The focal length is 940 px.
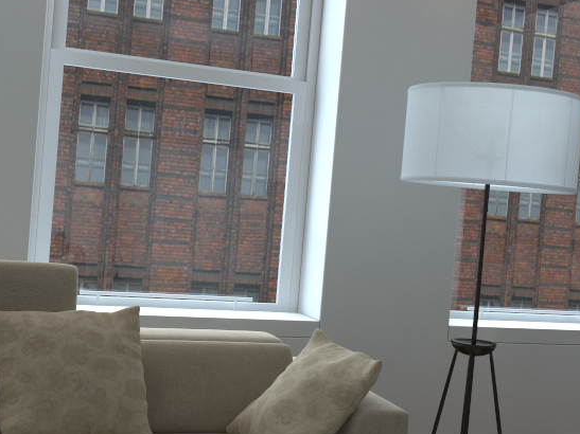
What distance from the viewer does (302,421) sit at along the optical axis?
3.02 m

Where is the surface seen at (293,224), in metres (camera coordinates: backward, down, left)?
(-4.77, 0.04, -0.02)

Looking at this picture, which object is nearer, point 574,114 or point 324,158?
point 574,114

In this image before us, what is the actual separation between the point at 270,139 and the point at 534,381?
1.88 meters

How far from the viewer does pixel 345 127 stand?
4488mm

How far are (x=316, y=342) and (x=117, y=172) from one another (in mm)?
1557

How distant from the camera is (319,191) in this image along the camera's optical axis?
15.1 ft

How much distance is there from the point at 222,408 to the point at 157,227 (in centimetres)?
140

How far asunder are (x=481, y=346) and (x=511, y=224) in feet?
5.47

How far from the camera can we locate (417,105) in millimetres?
3602

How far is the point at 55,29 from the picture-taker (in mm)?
4405

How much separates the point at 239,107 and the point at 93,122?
706 mm

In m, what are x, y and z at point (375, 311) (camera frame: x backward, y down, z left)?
(-4.58, 0.46, -0.42)

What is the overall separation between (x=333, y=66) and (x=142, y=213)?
3.81 ft

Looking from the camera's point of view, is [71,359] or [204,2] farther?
[204,2]

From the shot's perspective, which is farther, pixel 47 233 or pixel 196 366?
pixel 47 233

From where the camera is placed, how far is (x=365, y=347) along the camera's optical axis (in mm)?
4566

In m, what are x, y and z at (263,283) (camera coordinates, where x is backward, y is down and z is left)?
(-4.74, 0.33, 0.13)

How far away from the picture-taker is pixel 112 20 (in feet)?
14.7

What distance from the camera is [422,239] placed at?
4.64 m

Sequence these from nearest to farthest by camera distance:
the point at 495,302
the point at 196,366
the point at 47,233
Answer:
the point at 196,366 → the point at 47,233 → the point at 495,302

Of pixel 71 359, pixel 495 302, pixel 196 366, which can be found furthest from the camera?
pixel 495 302

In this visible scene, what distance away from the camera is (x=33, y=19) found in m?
4.02
